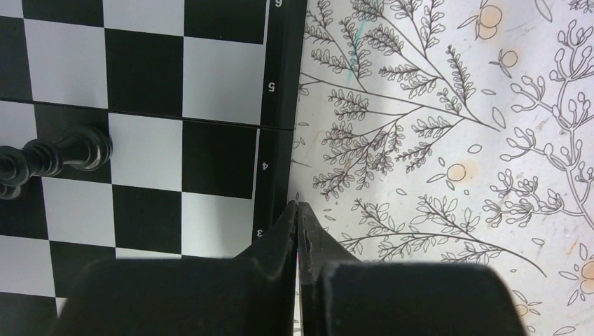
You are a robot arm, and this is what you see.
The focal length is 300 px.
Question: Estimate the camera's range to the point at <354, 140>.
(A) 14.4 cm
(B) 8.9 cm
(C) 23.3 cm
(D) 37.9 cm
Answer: (A)

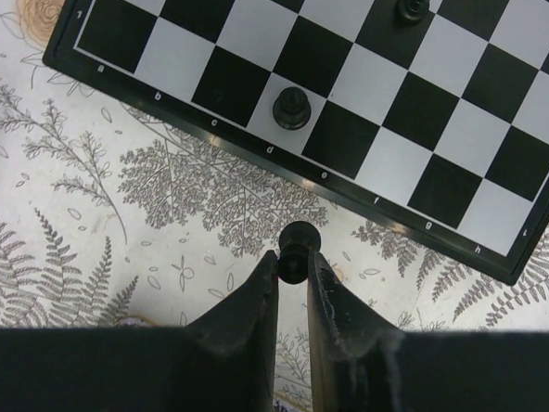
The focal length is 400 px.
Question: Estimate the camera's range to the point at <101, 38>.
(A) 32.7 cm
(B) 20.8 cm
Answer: (B)

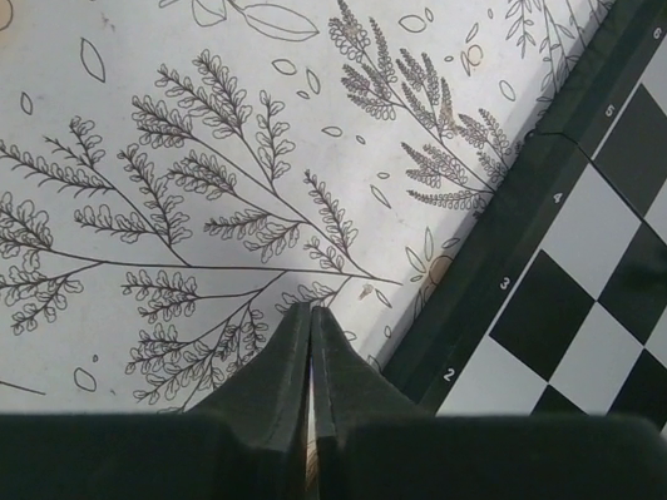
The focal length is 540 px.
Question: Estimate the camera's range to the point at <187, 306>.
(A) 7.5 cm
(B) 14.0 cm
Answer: (B)

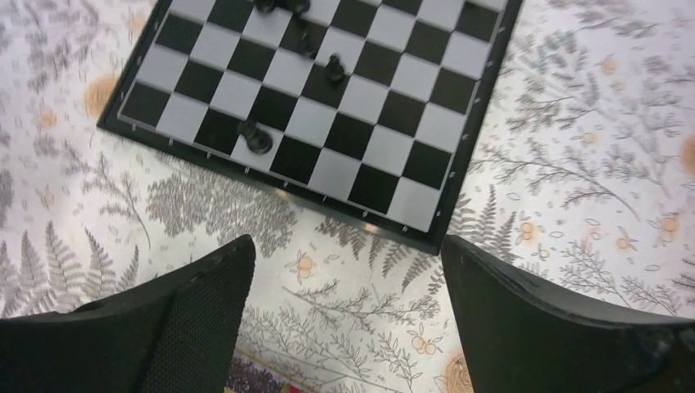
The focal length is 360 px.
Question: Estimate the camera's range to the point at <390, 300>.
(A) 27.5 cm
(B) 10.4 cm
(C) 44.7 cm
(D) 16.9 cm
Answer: (A)

